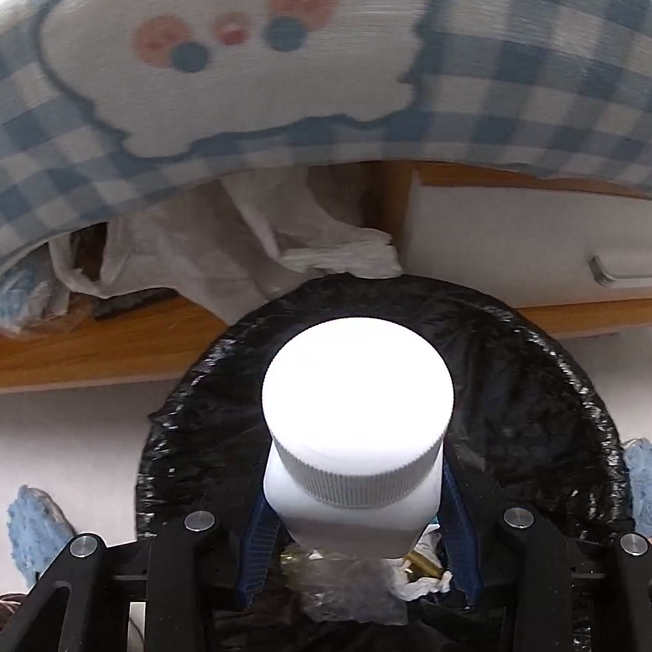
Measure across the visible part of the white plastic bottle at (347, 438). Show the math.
Actual size ~ 3.1 cm
Opposite edges: (271, 438), (443, 438)
Size in the image = 443 - 271 = 172 px
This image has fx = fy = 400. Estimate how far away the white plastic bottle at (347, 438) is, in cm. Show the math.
Depth = focal length * actual size / size in the image = 400 * 3.1 / 172 = 7.2 cm
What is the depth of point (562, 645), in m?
0.042
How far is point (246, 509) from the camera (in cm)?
8.1
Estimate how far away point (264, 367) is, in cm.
23.9
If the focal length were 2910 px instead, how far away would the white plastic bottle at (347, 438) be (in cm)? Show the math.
Depth = focal length * actual size / size in the image = 2910 * 3.1 / 172 = 52.4 cm
